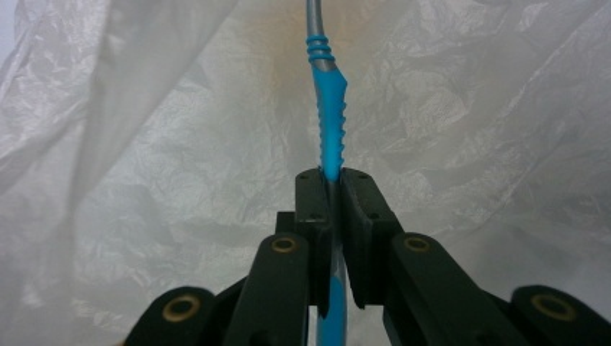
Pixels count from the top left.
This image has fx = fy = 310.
[request] Give the depth of pixel (x=264, y=64) relative to the camera.
[reply] Approximately 8.5 in
[request] How far is the ridged blue handle at pixel (x=330, y=108) from pixel (x=327, y=214)?
[reply] Approximately 1.2 in
[request] What's the straight distance from pixel (x=107, y=153) over to pixel (x=264, y=64)?
[reply] Approximately 4.7 in
[request] What's the camera depth reading for pixel (x=107, y=153)?
[reply] Approximately 7.9 in
[request] How far off is the ridged blue handle at pixel (x=330, y=108) from whoever took this picture?
[reply] Approximately 3.6 in
[request] Tell me the distance from the camera to pixel (x=323, y=198).
[reply] Approximately 3.5 in
